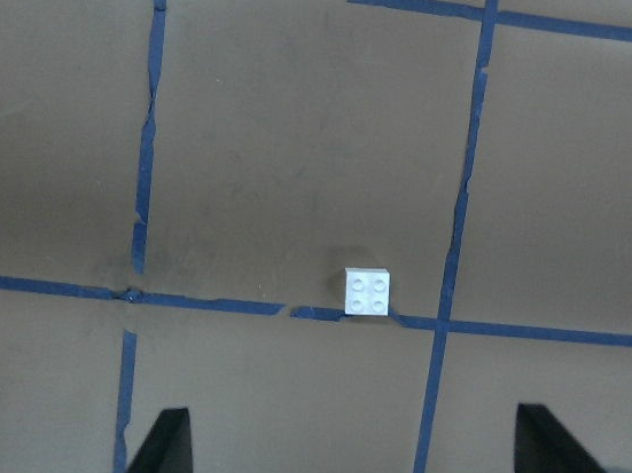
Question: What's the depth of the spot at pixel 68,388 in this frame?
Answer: 0.407 m

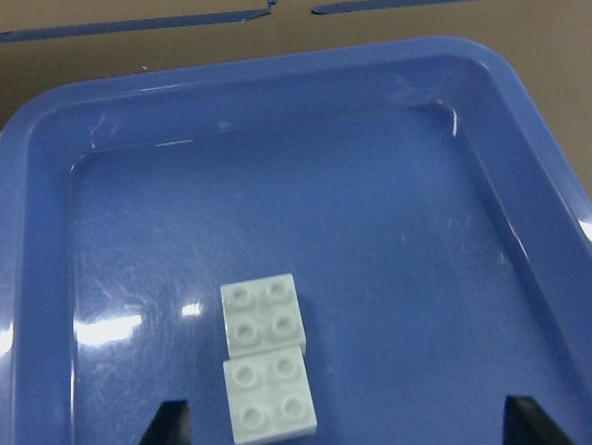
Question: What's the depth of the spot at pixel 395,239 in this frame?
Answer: 0.260 m

